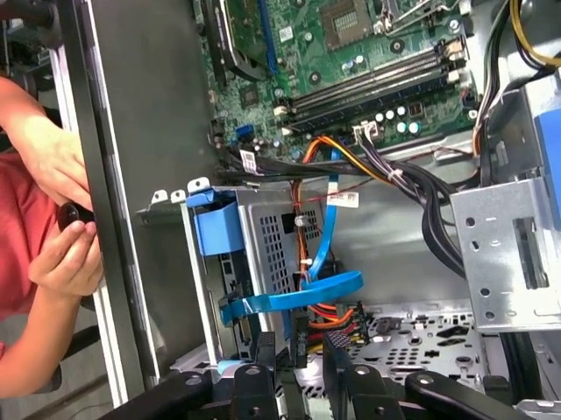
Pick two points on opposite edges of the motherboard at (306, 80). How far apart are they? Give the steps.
True span ≈ 25.6 cm
Edge pixels: (208, 80), (472, 80)
Apparent span = 472 - 208 = 264 px
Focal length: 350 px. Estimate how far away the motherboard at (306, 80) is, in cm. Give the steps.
Depth = focal length * true span / apparent span = 350 * 25.6 / 264 = 33.9 cm
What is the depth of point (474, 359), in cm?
20.9
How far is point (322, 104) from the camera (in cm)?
31.7
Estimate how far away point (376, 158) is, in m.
0.252
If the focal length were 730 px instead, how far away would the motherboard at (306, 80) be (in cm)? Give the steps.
Depth = focal length * true span / apparent span = 730 * 25.6 / 264 = 70.8 cm
